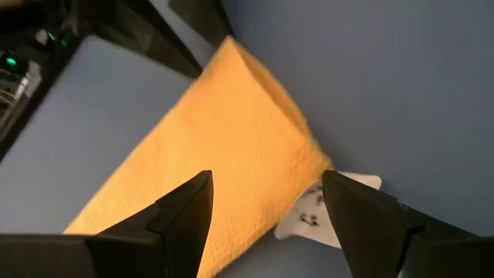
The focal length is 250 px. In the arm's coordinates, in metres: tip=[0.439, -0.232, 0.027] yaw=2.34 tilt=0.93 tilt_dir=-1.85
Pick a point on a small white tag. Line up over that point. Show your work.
Small white tag: at (307, 219)
Spot straight below the gripper: (294, 194)
Offset right in the image ≈ 0.004 m
Offset up in the image ≈ -0.012 m
Image right, in the arm's axes = (cos(yaw), sin(yaw)) = (cos(2.34), sin(2.34)) = (-0.696, 0.718)
Image up, in the arm's axes = (-sin(yaw), cos(yaw)) = (-0.718, -0.696)
Move = offset right · image right + offset up · image up = 0.004 · (-0.696, 0.718) + (-0.012) · (-0.718, -0.696) = (0.006, 0.011) m
New position = tip + move = (0.439, -0.232) + (0.006, 0.011) = (0.445, -0.221) m
Distance to move = √(0.006² + 0.011²) = 0.013 m
Already lined up (within 0.02 m)? 0.013 < 0.02, so yes
